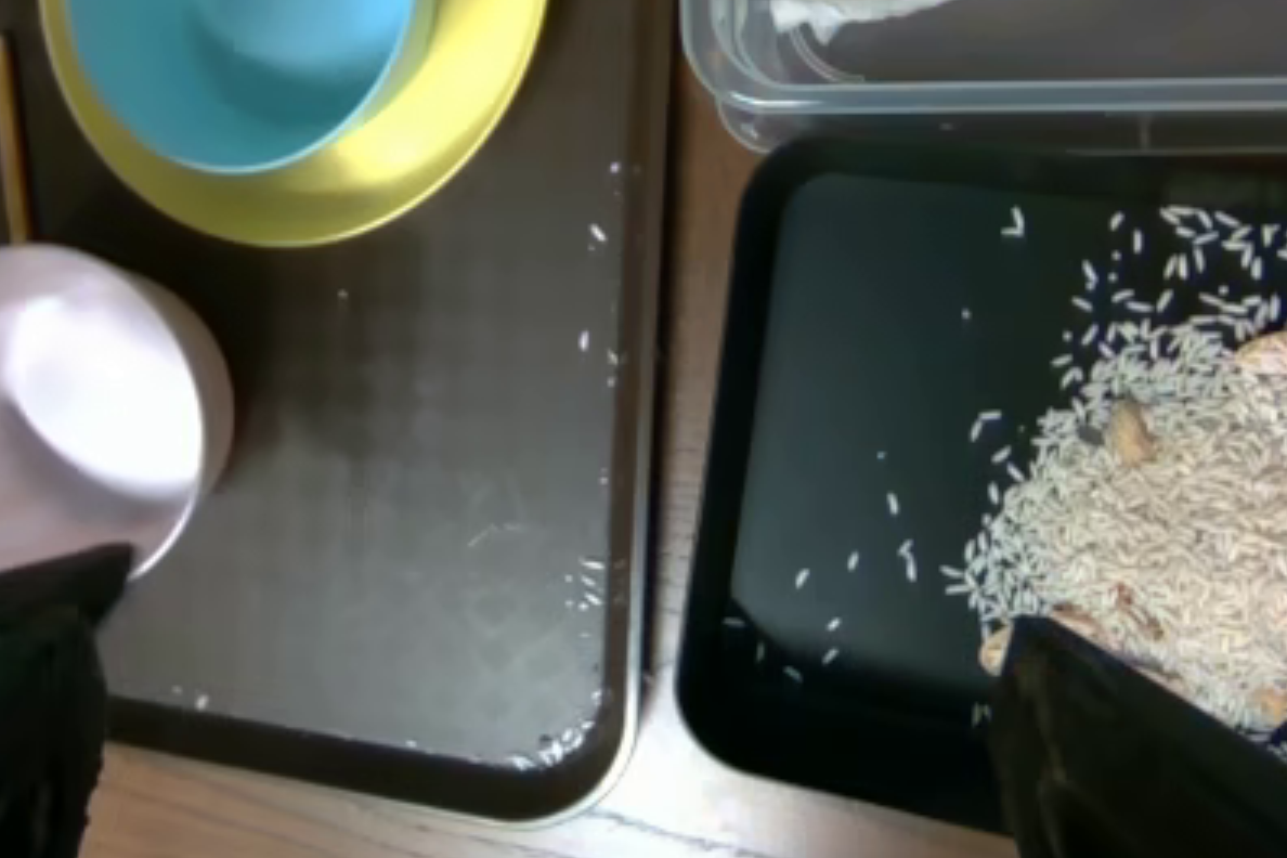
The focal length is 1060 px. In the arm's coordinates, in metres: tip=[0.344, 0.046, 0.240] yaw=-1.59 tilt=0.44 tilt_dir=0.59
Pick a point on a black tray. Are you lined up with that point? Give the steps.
Black tray: pixel (859, 368)
Where the gripper would land: (744, 378)
Error right in the picture ~ 0.035 m
Error up in the picture ~ 0.005 m
Picture right, in the arm's axes = (cos(yaw), sin(yaw)) = (cos(-1.59), sin(-1.59)) = (-0.019, -1.000)
Picture up, in the arm's axes = (-sin(yaw), cos(yaw)) = (1.000, -0.019)
Move = error right * picture right + error up * picture up = 0.035 * (-0.019, -1.000) + 0.005 * (1.000, -0.019) = (0.004, -0.035) m
New position = tip + move = (0.344, 0.046) + (0.004, -0.035) = (0.348, 0.011) m
Distance to move = sqrt(0.004**2 + (-0.035)**2) = 0.035 m
Lined up (within 0.02 m)? 0.035 >= 0.02, so no
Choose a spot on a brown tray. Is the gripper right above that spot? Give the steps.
Brown tray: pixel (375, 635)
Where the gripper would land: (744, 378)
Error right in the picture ~ -0.128 m
Error up in the picture ~ -0.098 m
Picture right, in the arm's axes = (cos(yaw), sin(yaw)) = (cos(-1.59), sin(-1.59)) = (-0.019, -1.000)
Picture up, in the arm's axes = (-sin(yaw), cos(yaw)) = (1.000, -0.019)
Move = error right * picture right + error up * picture up = -0.128 * (-0.019, -1.000) + (-0.098) * (1.000, -0.019) = (-0.096, 0.130) m
New position = tip + move = (0.344, 0.046) + (-0.096, 0.130) = (0.248, 0.176) m
Distance to move = sqrt((-0.096)**2 + 0.130**2) = 0.162 m
Lined up (within 0.02 m)? 0.162 >= 0.02, so no
